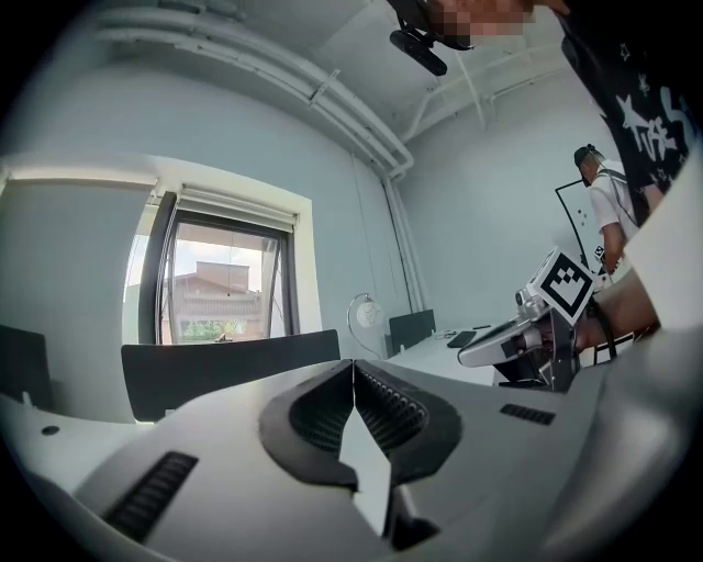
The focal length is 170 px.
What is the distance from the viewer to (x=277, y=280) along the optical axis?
1.005 meters

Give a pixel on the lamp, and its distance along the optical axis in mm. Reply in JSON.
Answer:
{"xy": [366, 314], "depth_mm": 737}

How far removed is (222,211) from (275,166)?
0.393 meters

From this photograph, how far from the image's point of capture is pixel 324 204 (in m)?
1.029

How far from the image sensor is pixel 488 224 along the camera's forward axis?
137.1 cm

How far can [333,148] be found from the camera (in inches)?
52.42

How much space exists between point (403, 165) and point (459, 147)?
2.569 ft

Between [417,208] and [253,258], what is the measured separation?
185.5 centimetres

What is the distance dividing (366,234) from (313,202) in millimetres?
504

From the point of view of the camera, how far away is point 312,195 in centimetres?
96.4

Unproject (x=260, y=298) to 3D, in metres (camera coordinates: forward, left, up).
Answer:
(0.895, 0.531, -0.103)

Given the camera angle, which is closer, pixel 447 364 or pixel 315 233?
pixel 447 364

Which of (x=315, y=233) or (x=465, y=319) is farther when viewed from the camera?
(x=465, y=319)

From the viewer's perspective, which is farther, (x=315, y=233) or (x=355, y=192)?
(x=355, y=192)

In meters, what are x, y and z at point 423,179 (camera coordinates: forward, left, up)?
(1.815, -0.905, 1.281)

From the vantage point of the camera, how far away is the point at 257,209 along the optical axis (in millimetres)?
860

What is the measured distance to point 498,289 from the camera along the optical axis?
1.308 m

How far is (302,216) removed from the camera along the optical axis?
0.999m
